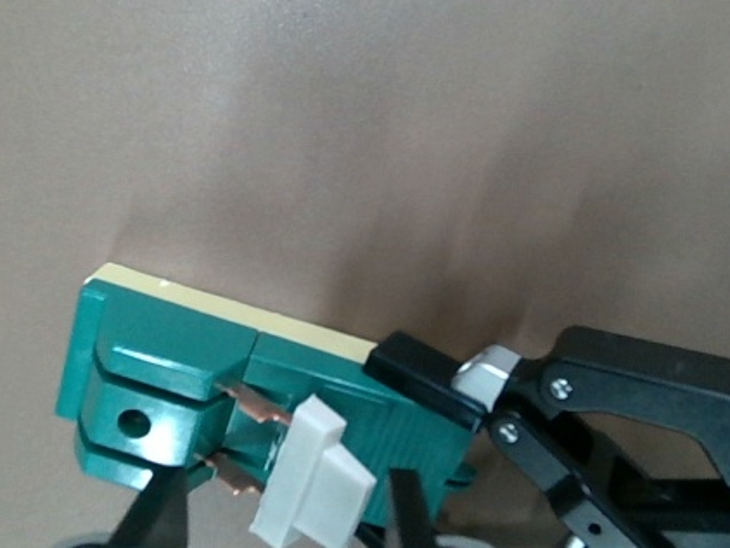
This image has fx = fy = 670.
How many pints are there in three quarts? 6 pints
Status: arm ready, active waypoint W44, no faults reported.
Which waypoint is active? W44
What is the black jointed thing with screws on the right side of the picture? A robotic gripper
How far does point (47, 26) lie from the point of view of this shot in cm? 18.6 centimeters, roughly.
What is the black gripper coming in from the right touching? The green switch base
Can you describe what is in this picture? A green knife switch with a white handle and copper contacts is on a plain brownish surface, with a black gripper reaching in from the right and two dark fingertips at the bottom edge.
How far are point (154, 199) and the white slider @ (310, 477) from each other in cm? Approximately 9.5 centimeters.
